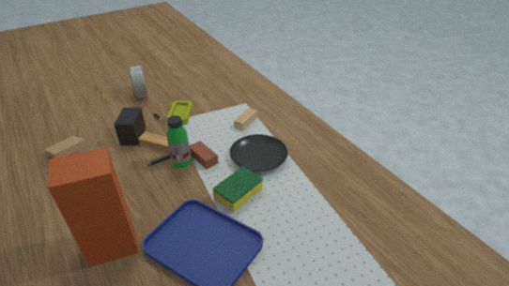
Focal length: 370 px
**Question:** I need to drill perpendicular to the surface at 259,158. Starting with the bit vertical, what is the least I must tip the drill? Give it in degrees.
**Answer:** 0

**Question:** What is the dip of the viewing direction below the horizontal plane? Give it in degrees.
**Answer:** 38

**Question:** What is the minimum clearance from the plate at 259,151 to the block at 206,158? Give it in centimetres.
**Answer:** 3

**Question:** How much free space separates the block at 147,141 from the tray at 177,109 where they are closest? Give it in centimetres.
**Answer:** 7

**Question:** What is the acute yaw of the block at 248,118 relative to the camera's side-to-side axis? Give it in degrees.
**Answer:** 59

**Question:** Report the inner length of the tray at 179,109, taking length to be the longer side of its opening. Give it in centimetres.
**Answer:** 7

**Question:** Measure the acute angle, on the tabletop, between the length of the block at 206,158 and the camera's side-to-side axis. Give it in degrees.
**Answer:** 49

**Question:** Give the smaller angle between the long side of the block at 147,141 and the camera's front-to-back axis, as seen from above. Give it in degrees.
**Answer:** 70

